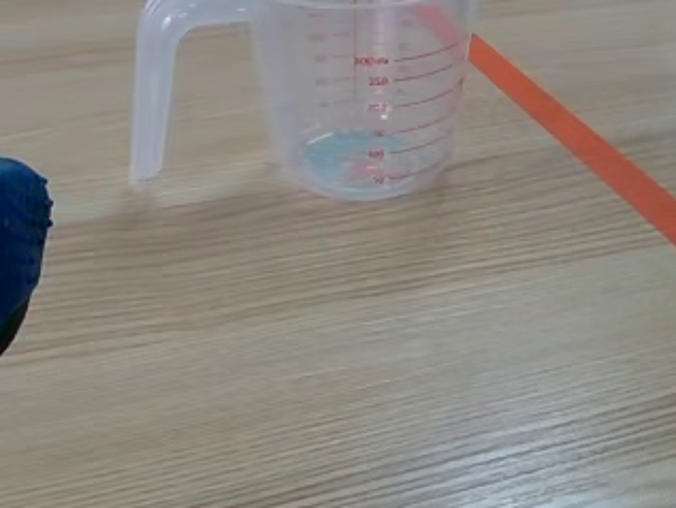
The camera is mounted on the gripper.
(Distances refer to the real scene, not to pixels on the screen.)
Q: Distance from the point at (297,101) to the point at (205,114)? Roughly is fine.
A: Approximately 0.10 m
Q: Give me the depth of the point at (314,474). Roughly is fine.
A: Approximately 0.23 m
Q: Which is closest to the camera between the point at (660,148) and the point at (480,457)?
A: The point at (480,457)
